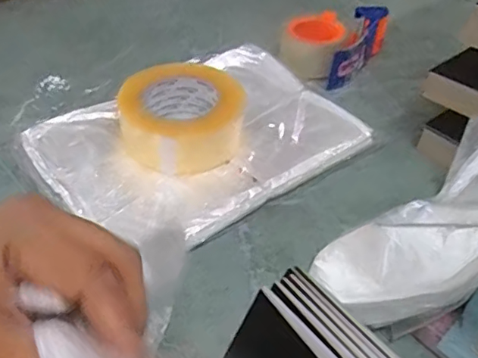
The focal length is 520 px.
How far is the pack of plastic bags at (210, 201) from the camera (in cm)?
57.8
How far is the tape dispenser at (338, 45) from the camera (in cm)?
71.7
